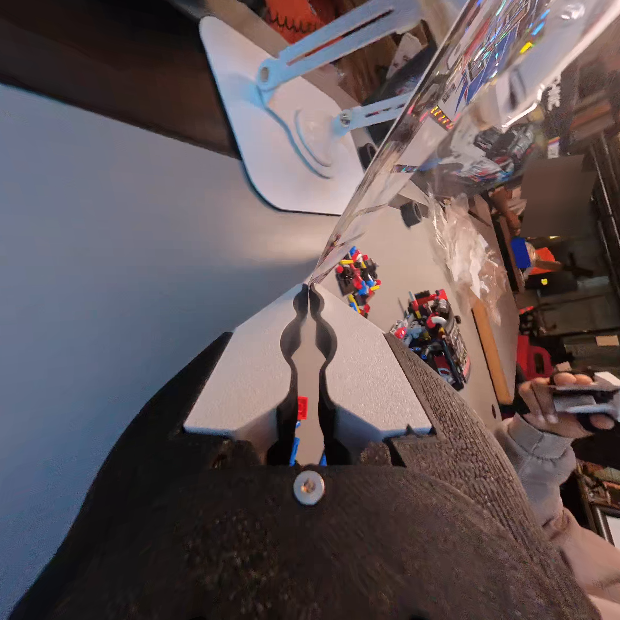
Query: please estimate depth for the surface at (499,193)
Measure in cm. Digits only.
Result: 249.5
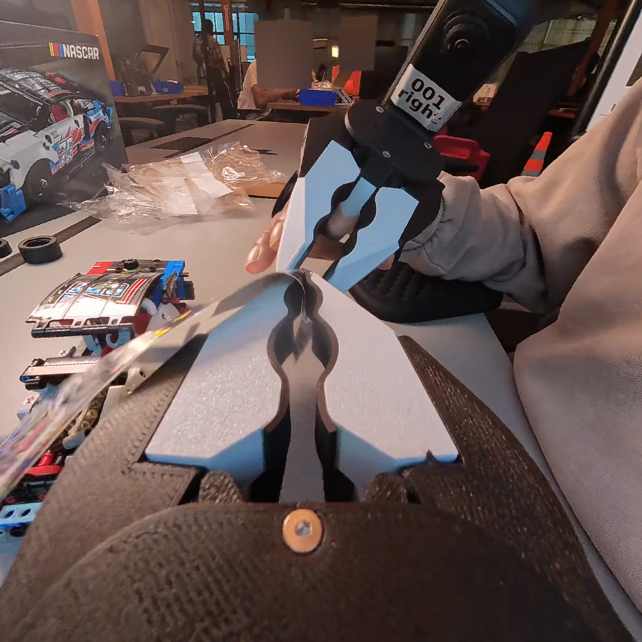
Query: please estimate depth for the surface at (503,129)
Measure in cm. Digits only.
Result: 107.2
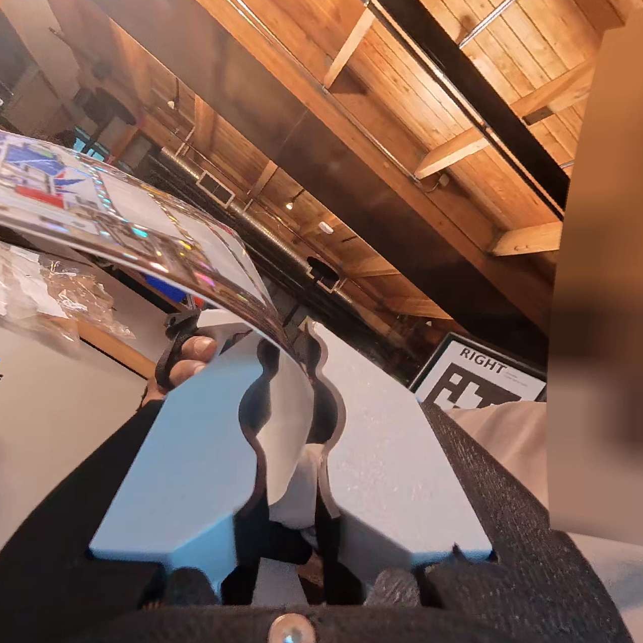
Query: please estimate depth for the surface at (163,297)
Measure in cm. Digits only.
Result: 277.8
